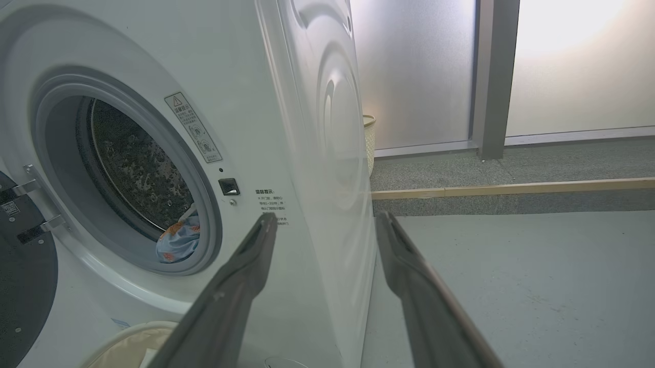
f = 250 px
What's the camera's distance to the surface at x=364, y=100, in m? 1.198 metres
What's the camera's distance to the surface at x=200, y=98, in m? 0.249 metres
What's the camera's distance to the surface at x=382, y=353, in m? 0.563 metres
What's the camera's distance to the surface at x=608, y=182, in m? 0.779 metres
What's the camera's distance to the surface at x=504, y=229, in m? 0.850 metres
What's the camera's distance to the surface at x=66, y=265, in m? 0.528 metres
